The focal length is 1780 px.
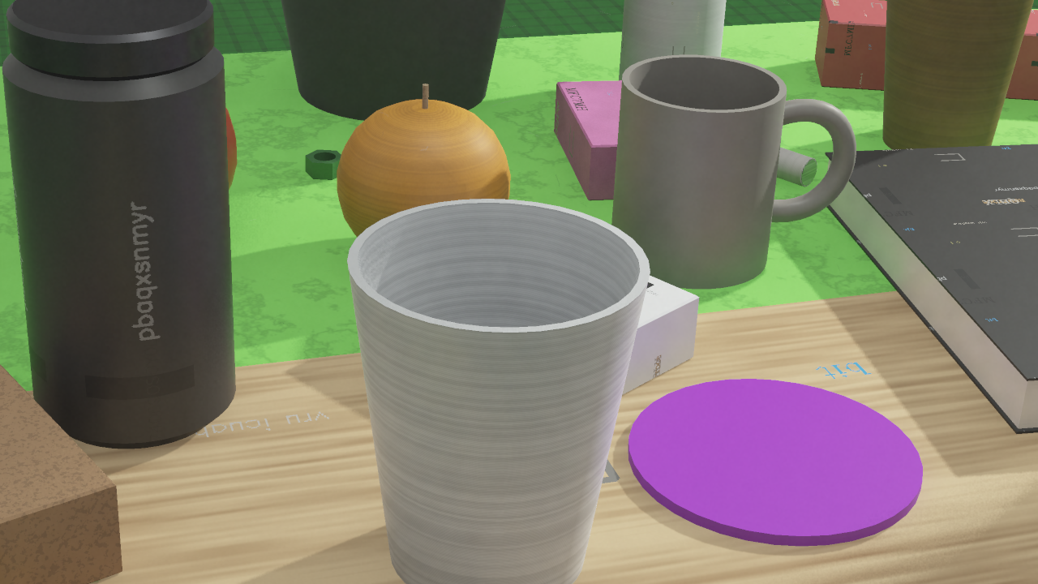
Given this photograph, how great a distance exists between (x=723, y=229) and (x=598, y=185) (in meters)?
0.100

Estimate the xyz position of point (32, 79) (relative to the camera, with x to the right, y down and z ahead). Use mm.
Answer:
(-153, -67, 560)

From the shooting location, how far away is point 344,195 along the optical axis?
0.735 metres

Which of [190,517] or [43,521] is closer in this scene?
[43,521]

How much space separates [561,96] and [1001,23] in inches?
8.39

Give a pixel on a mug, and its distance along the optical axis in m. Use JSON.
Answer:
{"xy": [713, 165], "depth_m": 0.722}

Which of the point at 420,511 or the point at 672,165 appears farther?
the point at 672,165

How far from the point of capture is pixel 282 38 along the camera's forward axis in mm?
3090

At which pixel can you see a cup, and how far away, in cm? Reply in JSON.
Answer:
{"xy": [493, 397], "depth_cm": 49.8}

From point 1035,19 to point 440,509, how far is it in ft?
1.917

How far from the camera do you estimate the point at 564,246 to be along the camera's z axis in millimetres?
561

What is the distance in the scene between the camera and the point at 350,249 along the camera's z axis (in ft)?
1.729

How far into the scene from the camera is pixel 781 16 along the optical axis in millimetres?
3315

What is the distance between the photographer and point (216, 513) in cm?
58.5

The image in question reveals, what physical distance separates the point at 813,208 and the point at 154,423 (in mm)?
313

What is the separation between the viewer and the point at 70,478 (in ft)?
1.771

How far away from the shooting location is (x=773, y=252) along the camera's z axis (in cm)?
78.2

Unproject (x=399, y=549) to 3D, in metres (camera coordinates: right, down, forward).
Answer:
(-0.037, 0.080, 0.549)

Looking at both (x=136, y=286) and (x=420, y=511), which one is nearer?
(x=420, y=511)
